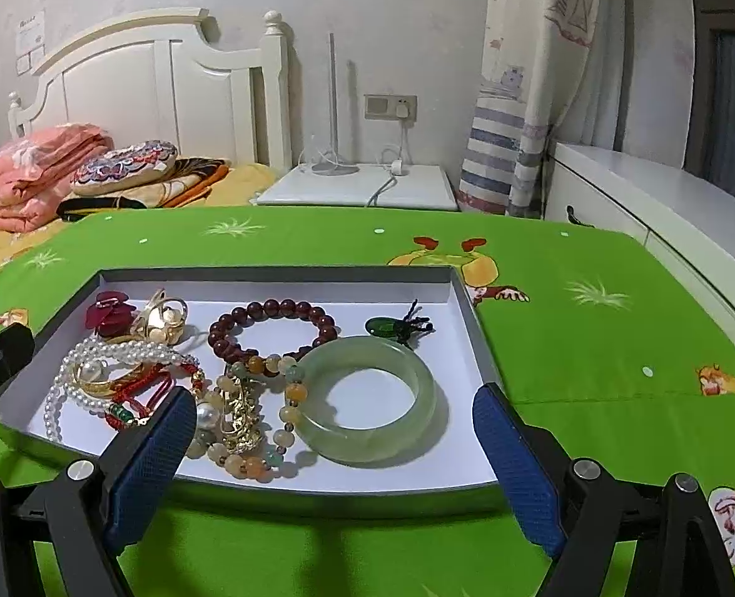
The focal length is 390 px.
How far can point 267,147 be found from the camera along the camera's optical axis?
1.285 m

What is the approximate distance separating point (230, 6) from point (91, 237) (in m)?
1.140

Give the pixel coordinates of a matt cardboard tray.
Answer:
[465, 289]

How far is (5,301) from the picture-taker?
28.0cm

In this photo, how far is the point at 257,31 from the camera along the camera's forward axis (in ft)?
3.516

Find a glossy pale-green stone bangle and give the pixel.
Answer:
(376, 399)

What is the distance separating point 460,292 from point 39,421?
11.68 inches

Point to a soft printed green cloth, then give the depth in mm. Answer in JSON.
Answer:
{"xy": [584, 327], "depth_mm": 267}

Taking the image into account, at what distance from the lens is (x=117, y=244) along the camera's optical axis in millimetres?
392

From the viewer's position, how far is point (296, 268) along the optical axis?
10.88 inches

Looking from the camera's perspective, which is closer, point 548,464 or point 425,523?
point 548,464

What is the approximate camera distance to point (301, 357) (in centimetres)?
22.3

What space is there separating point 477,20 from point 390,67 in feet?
1.150

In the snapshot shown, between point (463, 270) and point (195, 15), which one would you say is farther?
point (195, 15)

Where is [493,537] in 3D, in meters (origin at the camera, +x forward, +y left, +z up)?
(0.141, -0.058, -0.106)

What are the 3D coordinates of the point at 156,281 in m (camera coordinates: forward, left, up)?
(0.279, 0.170, 0.013)

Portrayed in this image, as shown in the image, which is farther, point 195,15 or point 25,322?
point 195,15

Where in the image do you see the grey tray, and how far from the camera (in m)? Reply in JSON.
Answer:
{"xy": [271, 272], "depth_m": 0.277}

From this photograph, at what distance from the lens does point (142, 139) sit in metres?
1.272

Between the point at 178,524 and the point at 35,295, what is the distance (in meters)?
0.320

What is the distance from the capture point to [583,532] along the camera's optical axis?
0.055m
